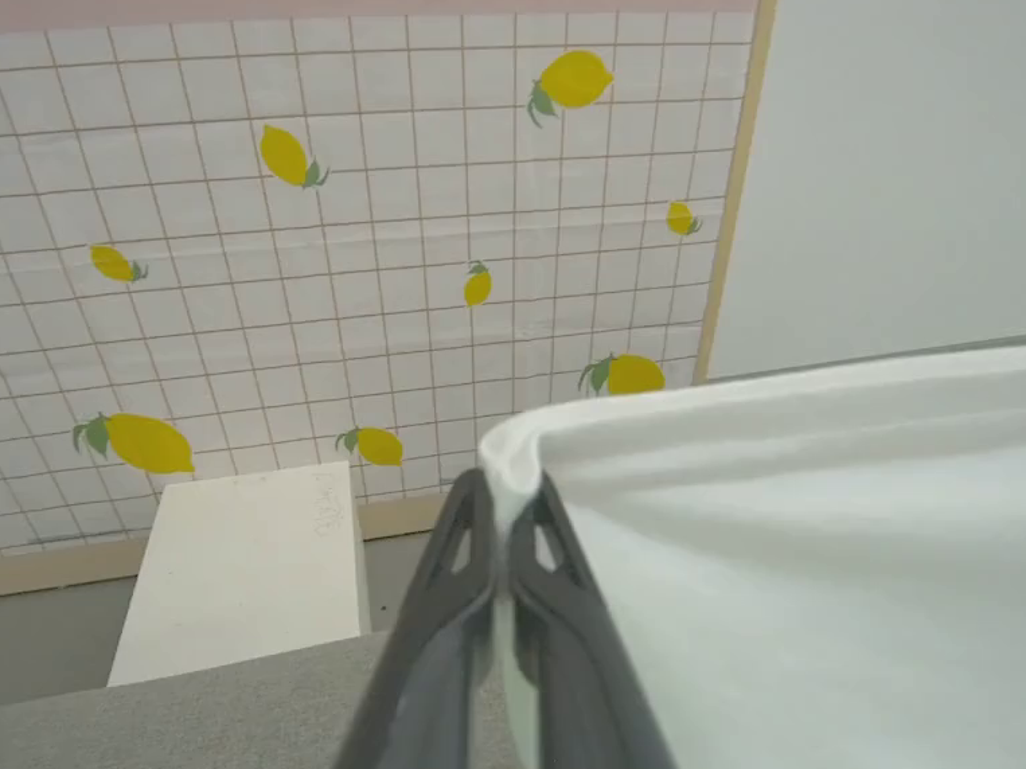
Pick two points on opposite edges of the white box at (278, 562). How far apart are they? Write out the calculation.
Physical size ≈ 23.6 cm
Opposite edges: (136, 586), (363, 548)
Size in the image = √((363 − 136)² + (586 − 548)²) = 230 px
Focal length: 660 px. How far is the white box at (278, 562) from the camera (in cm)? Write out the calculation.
Depth = focal length × physical size ÷ size in the image = 660 × 23.6 ÷ 230 = 67.7 cm
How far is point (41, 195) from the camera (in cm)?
60.1
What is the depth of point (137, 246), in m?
0.65
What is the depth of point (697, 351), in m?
0.85
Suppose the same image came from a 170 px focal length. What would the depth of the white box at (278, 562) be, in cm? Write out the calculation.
Depth = focal length × physical size ÷ size in the image = 170 × 23.6 ÷ 230 = 17.4 cm
